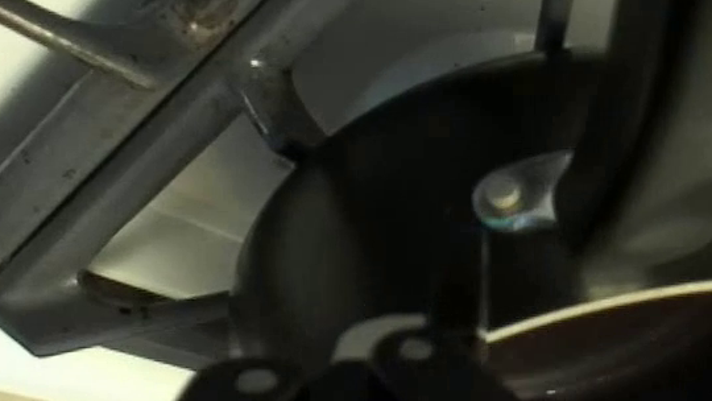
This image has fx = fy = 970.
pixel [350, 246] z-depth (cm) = 22
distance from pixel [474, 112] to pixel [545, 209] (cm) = 4
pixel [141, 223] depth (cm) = 35
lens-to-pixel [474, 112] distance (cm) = 23
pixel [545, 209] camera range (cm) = 19
